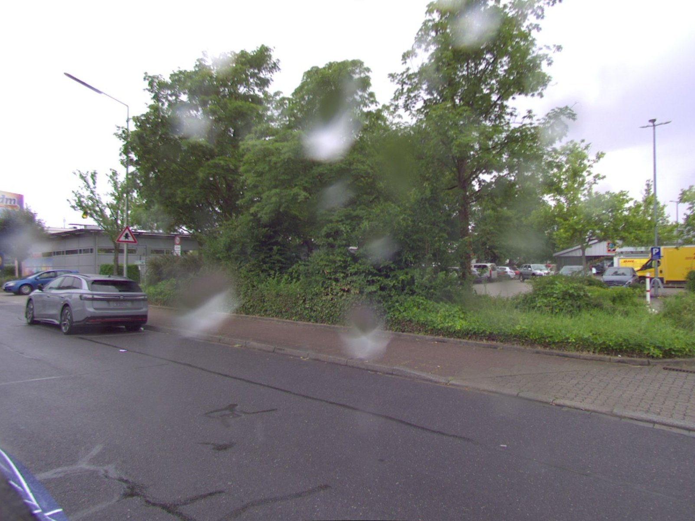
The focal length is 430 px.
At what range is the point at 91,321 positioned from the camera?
10881mm

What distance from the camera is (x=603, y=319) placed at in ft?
25.4

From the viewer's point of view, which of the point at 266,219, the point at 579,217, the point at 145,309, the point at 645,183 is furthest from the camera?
the point at 645,183

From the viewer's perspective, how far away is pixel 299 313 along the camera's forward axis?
38.7 ft

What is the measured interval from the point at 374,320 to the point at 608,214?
20.1 meters

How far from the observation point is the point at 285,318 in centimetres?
1229

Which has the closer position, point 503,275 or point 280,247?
point 280,247

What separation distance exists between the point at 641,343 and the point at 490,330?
2.43 m

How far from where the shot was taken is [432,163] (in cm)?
969

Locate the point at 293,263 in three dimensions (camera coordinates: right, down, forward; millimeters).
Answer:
(-1706, 105, 13875)

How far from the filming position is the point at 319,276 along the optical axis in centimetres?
1160

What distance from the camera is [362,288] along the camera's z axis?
34.4 ft

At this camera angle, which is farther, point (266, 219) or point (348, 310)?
point (266, 219)

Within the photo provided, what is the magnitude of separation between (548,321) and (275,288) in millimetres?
7495

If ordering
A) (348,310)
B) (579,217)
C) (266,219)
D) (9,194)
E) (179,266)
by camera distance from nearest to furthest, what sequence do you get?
(348,310) < (266,219) < (179,266) < (579,217) < (9,194)

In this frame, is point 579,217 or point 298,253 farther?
point 579,217

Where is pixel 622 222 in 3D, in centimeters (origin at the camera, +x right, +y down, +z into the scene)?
(1486, -202, 2290)

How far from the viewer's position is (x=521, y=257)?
60.8 m

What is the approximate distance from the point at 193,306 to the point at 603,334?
1287 centimetres

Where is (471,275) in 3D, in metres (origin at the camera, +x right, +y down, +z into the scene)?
(3.01, 0.36, 10.36)

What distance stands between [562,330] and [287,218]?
9.78 m

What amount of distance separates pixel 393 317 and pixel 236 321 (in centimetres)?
549

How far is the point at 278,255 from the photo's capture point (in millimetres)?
13944
